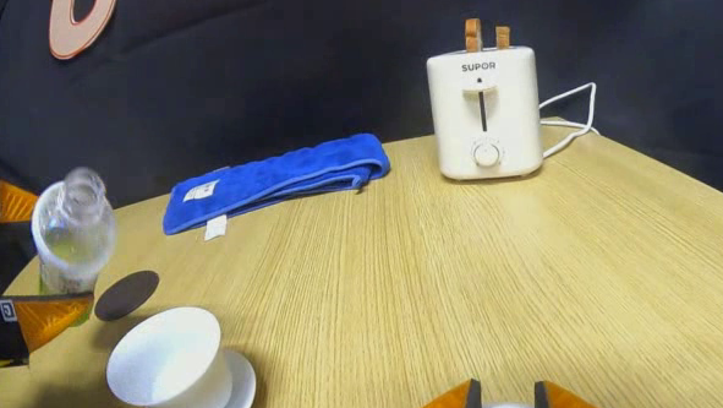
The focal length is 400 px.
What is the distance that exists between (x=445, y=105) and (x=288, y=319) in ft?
1.069

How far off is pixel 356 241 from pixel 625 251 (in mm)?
252

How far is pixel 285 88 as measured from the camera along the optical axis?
0.674 metres

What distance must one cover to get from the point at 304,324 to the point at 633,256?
26.0 cm

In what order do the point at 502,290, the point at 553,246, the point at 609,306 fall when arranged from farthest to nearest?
the point at 553,246, the point at 502,290, the point at 609,306

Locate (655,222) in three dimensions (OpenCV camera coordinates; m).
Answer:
(0.262, 0.018, 0.283)

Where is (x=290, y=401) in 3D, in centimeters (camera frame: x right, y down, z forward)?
(-5.2, 12.8, 20.6)

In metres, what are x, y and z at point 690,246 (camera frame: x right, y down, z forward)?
(0.258, 0.039, 0.231)

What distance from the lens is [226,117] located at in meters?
0.696

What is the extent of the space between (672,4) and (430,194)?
2.113ft

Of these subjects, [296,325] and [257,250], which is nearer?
[296,325]

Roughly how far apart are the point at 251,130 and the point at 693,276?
2.319 ft

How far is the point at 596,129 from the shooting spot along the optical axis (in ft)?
2.217

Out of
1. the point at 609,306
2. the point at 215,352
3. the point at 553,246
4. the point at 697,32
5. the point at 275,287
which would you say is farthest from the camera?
the point at 697,32

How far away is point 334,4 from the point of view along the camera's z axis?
0.601 meters

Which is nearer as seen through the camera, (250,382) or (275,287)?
(250,382)

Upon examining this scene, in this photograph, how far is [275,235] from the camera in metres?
0.456

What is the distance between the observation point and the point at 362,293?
30.3cm

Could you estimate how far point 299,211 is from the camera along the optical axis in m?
0.520

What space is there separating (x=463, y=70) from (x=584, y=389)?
0.391 m

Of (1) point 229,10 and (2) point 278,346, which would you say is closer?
(2) point 278,346

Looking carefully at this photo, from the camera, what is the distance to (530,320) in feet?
0.720

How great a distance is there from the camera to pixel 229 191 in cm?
58.8
